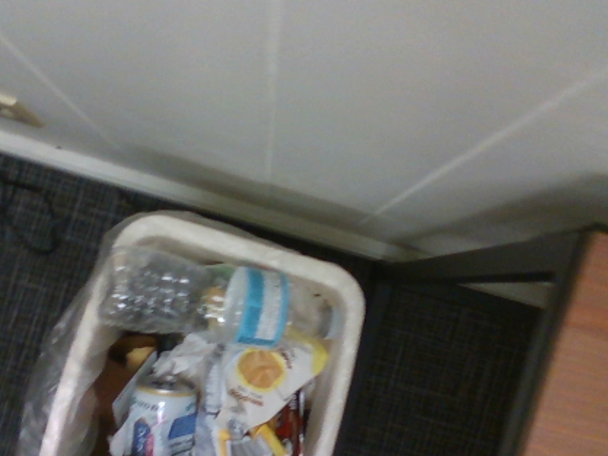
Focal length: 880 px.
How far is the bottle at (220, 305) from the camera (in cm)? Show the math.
Real span: about 6.4 cm
Opposite edges: (216, 339), (226, 265)
Span in pixels = sqrt((226 - 216)^2 + (339 - 265)^2) = 75 px
Distance from the camera = focal length * real span / span in pixels = 880 * 6.4 / 75 = 75.1 cm
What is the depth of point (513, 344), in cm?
109.9
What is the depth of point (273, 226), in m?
1.042
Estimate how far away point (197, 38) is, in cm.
36.0
